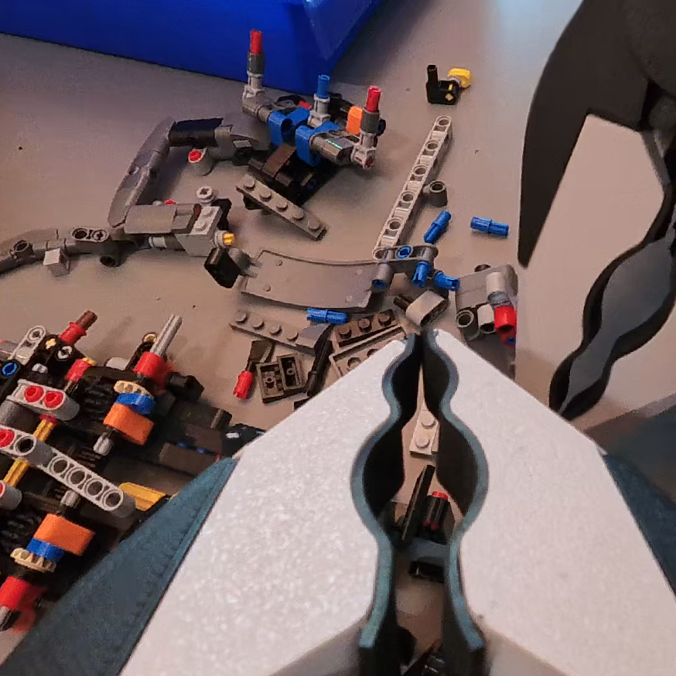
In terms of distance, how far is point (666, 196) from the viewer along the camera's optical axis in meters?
0.139

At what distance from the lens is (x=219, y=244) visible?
27.8 centimetres

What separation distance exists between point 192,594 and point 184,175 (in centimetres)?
27.2

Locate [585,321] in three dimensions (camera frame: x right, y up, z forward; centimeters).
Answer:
(6.7, 0.4, 15.9)

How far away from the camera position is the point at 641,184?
14.1 centimetres

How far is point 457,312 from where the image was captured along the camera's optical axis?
9.01 inches

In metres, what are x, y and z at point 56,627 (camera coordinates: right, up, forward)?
(-0.031, -0.033, 0.072)

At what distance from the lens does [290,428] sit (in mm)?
103

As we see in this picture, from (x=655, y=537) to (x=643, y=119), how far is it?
10.5 cm

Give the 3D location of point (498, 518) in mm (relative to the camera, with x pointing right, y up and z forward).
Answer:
(22, -25, 80)

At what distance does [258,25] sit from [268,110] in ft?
0.151

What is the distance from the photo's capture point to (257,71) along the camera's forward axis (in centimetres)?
29.6

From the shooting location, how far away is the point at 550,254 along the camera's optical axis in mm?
159

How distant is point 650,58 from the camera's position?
13.1 centimetres

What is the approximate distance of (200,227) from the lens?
0.274m
